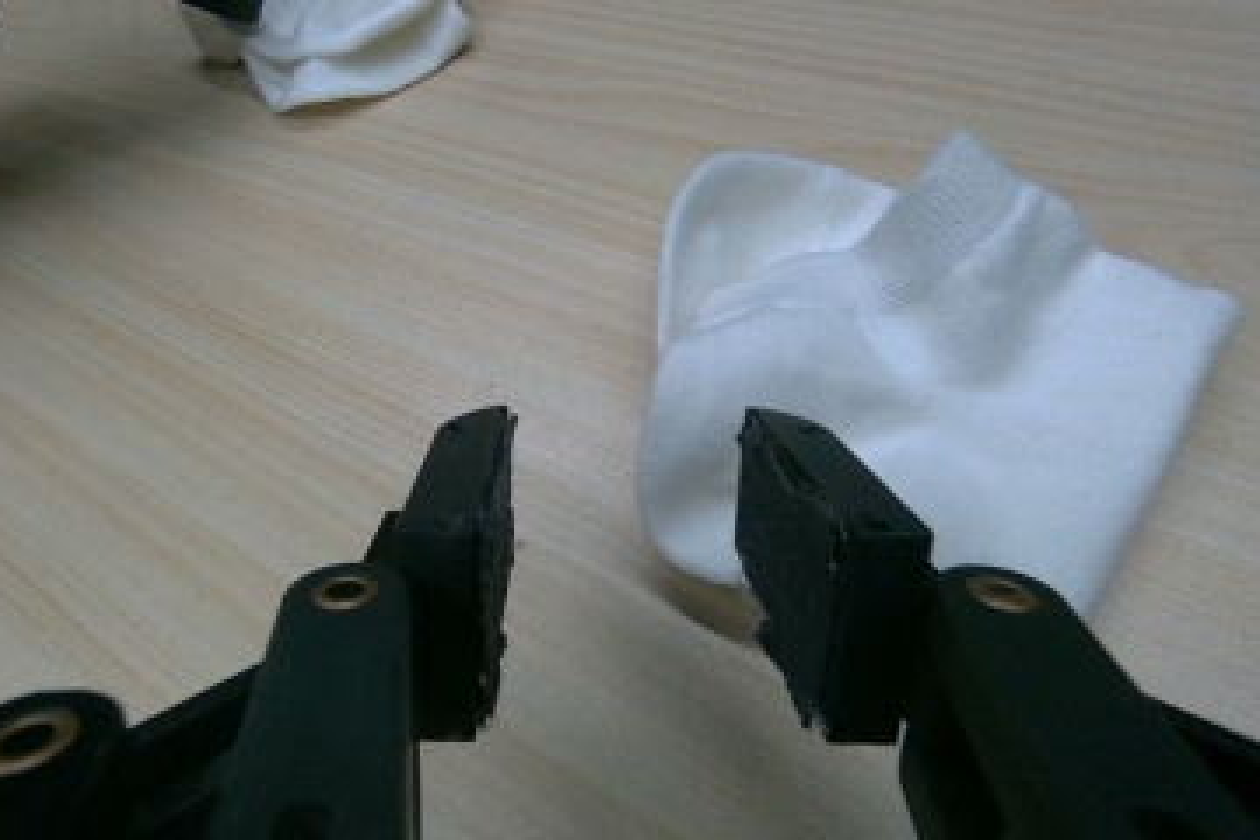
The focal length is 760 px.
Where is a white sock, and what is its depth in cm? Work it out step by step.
Position in the image: (995, 355)
Edges: (662, 347), (1197, 384)
Apparent size = sqrt((1197 - 662)^2 + (384 - 347)^2) = 536 px
Physical size ≈ 8.6 cm
Distance from the camera = focal length * physical size / apparent size = 760 * 8.6 / 536 = 12.2 cm
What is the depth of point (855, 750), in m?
0.11
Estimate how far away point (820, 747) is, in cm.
11.6
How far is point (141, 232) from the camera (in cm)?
21.6
